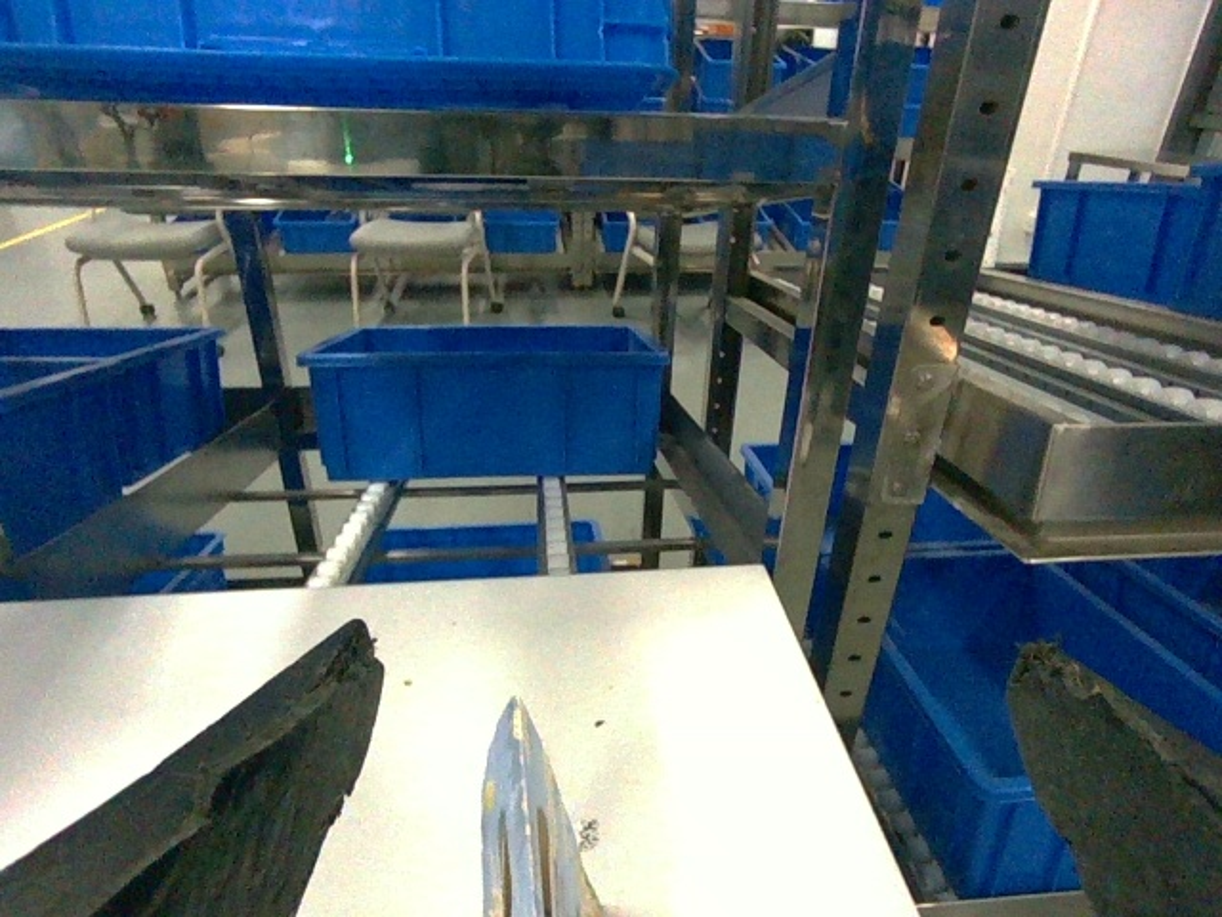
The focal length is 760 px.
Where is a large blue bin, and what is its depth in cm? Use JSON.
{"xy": [413, 402], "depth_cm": 99.2}
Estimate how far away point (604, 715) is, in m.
0.488
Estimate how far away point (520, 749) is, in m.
0.279
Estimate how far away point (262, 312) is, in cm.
119.9
